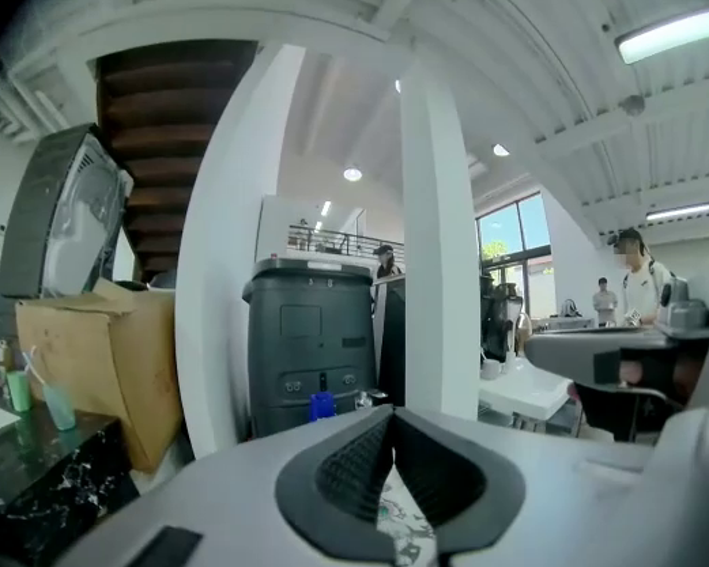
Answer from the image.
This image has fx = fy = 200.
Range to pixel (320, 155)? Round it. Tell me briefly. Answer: From the lens, pixel (320, 155) is about 527 cm away.
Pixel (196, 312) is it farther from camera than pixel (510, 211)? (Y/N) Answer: N
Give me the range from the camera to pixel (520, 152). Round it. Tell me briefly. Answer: The estimated depth of pixel (520, 152) from the camera is 154 cm.
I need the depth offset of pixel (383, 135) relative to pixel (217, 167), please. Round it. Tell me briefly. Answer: Behind pixel (217, 167), at a greater camera distance, sits pixel (383, 135), by 395 cm.
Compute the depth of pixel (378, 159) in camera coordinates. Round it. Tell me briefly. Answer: The camera sees pixel (378, 159) at a depth of 530 cm.
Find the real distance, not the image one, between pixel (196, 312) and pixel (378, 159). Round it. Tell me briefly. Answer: The 3D distance between pixel (196, 312) and pixel (378, 159) comes to 599 cm.
